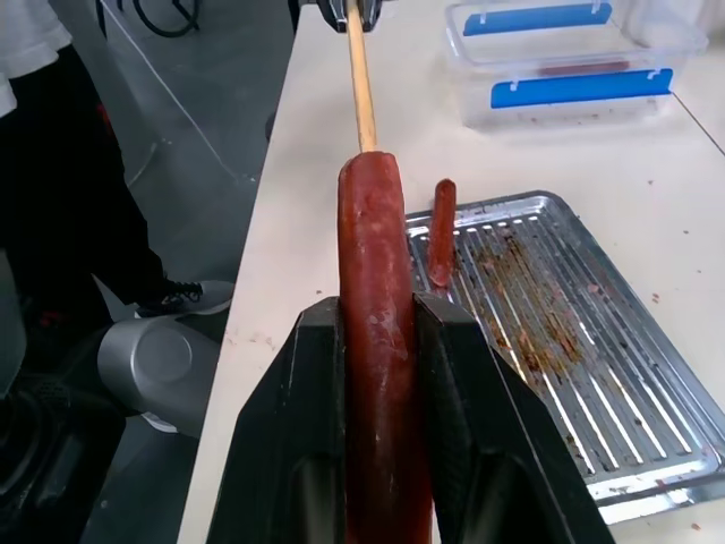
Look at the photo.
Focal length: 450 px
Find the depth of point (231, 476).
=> Approx. 56mm
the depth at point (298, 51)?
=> Approx. 555mm
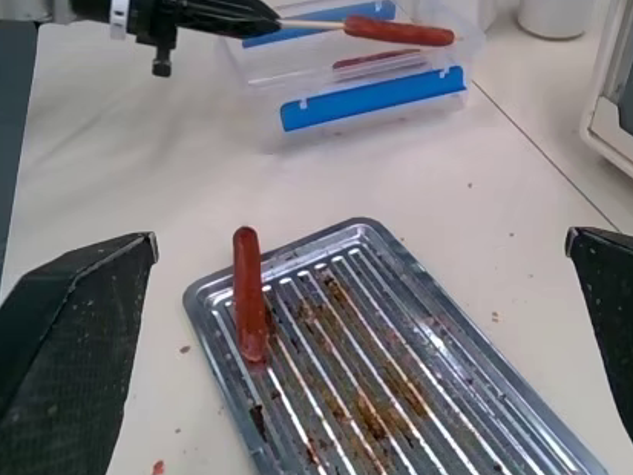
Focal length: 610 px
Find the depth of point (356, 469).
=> Approx. 294mm
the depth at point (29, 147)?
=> Approx. 503mm
